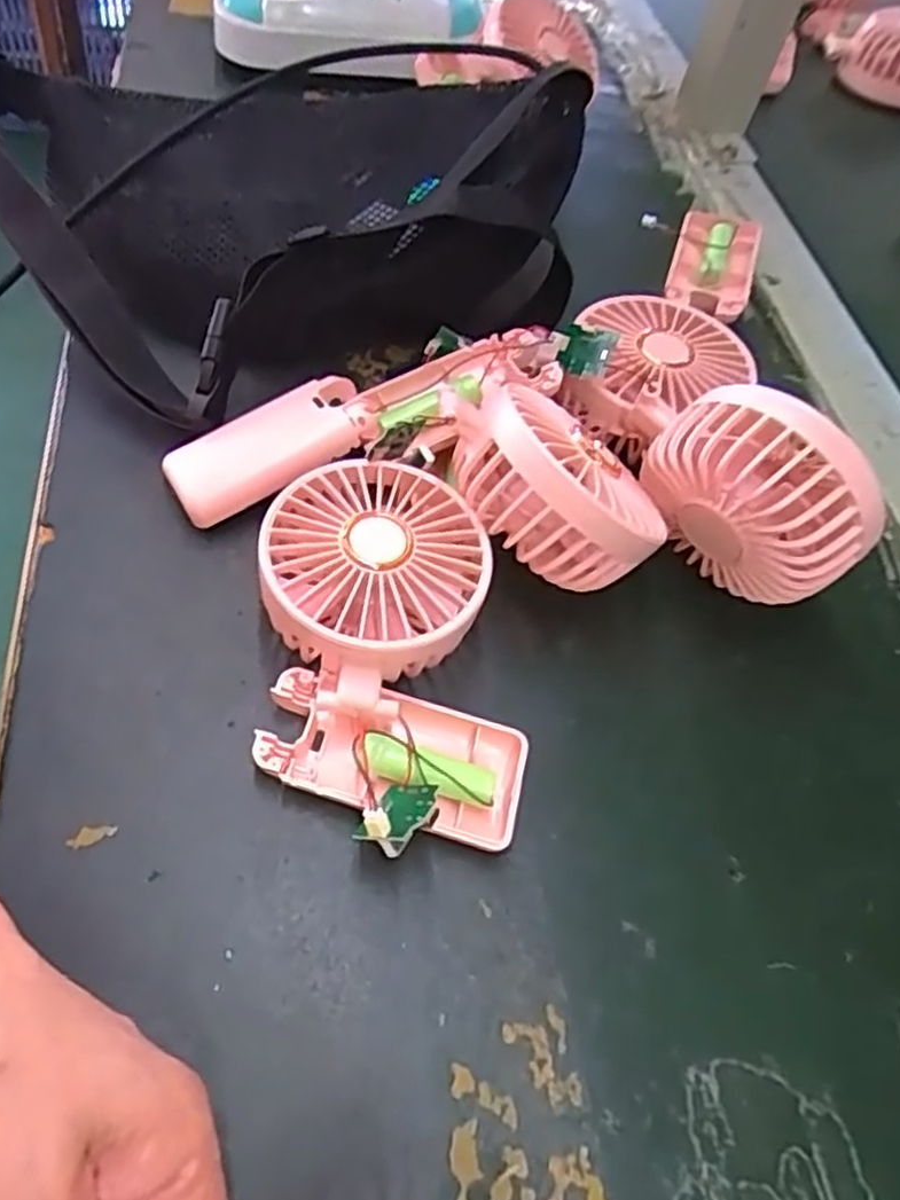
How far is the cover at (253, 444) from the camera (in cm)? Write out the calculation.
Edges: (173, 493), (356, 396)
Real size ≈ 9.1 cm
Apparent size = √((356 - 173)² + (493 - 396)²) = 207 px
Focal length ≈ 820 px
Distance from the camera = focal length × real size / apparent size = 820 × 9.1 / 207 = 36.0 cm
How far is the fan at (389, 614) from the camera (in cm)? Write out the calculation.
Edges: (381, 461), (381, 845)
Real size ≈ 14.5 cm
Apparent size = 845 - 461 = 384 px
Distance from the camera = focal length × real size / apparent size = 820 × 14.5 / 384 = 31.0 cm
